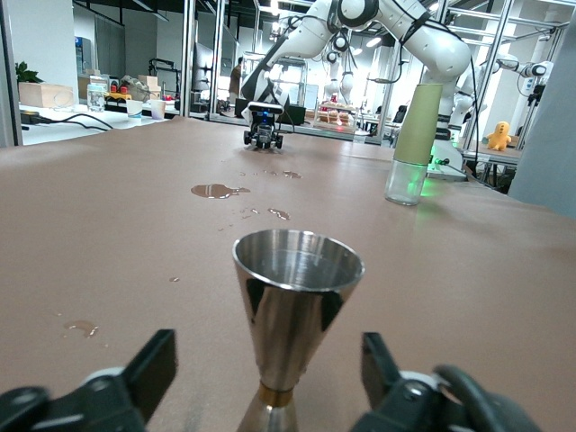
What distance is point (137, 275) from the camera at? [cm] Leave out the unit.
31.5

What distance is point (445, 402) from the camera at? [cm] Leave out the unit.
10.6

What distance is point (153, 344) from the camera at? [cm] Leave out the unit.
13.6

